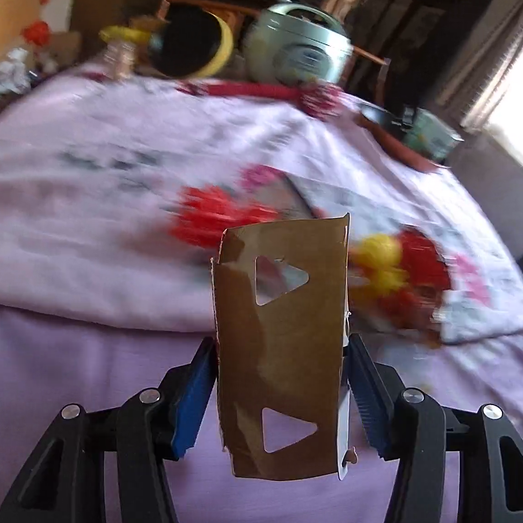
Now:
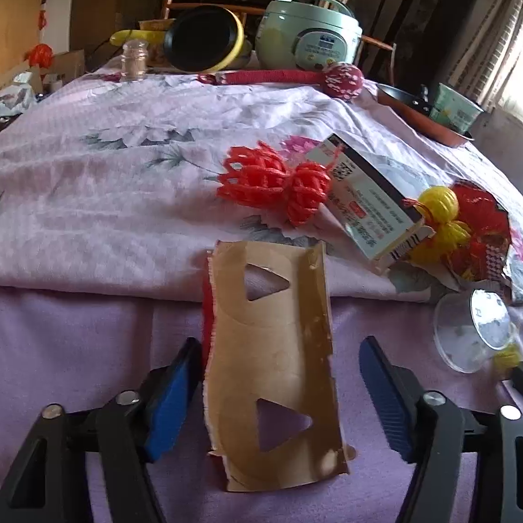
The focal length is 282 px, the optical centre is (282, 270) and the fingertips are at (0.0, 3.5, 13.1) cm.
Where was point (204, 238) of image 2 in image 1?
[155, 273]
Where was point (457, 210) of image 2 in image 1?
[398, 257]
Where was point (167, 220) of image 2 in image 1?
[125, 251]
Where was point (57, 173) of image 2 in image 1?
[31, 191]
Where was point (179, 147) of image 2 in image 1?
[142, 174]
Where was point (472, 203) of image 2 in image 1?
[414, 251]
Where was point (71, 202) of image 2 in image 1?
[42, 223]
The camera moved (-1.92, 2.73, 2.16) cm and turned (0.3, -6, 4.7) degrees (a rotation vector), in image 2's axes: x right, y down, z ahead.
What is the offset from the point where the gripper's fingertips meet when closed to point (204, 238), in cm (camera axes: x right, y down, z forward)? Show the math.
Match in image 1: (155, 273)
Lens distortion: small
Without the rotation = (155, 273) rotated by (-0.3, 6, -4.7) degrees = (190, 283)
Parallax in y = 283 - 238 = 45 px
Pixels from centre = 283 - 270 = 13 px
Depth = (focal length * move down - pixels from centre * move ahead) / parallax = (282 * 2.73 - 13 * 2.16) / 45 = (769.86 - 28.08) / 45 = 741.78 / 45 = 16.5 cm
Right of the camera = (x - centre x) * depth / focal length = (204 - 282) * 16.5 / 282 = -4.6 cm
Down from the camera = (y - centre y) * depth / focal length = (238 - 270) * 16.5 / 282 = -1.9 cm
Offset = (right, down, depth) - fingertips = (-4.6, -1.9, 16.5) - (0.0, 3.5, 13.1) = (-4.6, -5.4, 3.4) cm
Between the fingers? no
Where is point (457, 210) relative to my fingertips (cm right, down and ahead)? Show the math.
Match in image 1: (398, 257)
Lens distortion: too large to triangulate
Estimated depth ≈ 17.2 cm
Right of the camera ≈ 12.6 cm
Down from the camera ≈ -4.3 cm
Offset = (right, down, depth) - fingertips = (12.6, -4.3, 17.2) - (0.0, 3.5, 13.1) = (12.6, -7.8, 4.1) cm
Between the fingers? no
